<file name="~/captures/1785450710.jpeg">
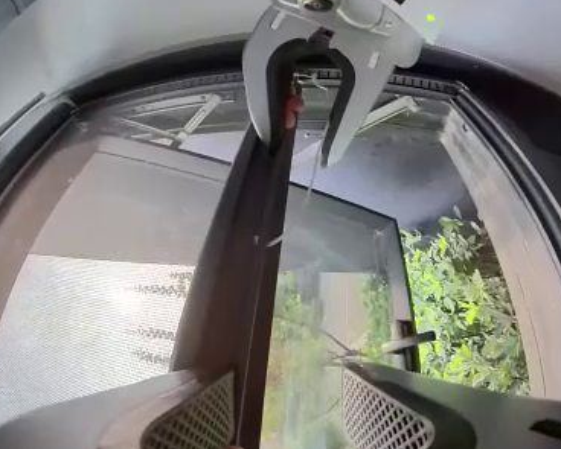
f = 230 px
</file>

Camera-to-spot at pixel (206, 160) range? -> Estimated at 48.0 centimetres.
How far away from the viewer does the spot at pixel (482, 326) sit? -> I'd say 34.1 centimetres.
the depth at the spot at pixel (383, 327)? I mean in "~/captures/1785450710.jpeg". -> Roughly 43.8 centimetres.
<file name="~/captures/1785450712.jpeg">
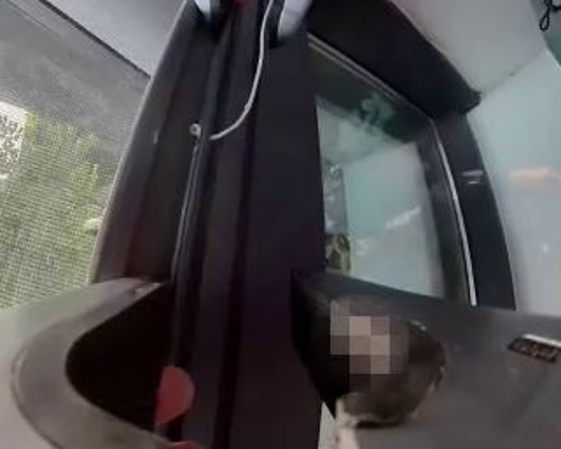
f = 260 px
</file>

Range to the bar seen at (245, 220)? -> 12.3 centimetres or so.
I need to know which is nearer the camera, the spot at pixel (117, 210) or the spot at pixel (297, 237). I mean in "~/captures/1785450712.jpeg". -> The closer one is the spot at pixel (117, 210).
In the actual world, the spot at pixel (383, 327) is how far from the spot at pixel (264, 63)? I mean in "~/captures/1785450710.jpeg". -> Estimated: 50.2 centimetres.
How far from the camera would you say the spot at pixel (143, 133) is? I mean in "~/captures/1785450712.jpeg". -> Maybe 10.1 centimetres.
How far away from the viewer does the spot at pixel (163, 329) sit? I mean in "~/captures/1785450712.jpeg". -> The camera is 9.4 centimetres from the spot at pixel (163, 329).
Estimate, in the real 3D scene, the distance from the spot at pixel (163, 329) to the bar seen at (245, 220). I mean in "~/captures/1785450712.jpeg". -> Close to 5.7 centimetres.
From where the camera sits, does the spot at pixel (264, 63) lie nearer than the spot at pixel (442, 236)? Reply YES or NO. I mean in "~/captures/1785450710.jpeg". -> YES
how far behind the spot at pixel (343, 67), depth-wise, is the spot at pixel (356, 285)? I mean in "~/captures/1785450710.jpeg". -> by 33.2 centimetres
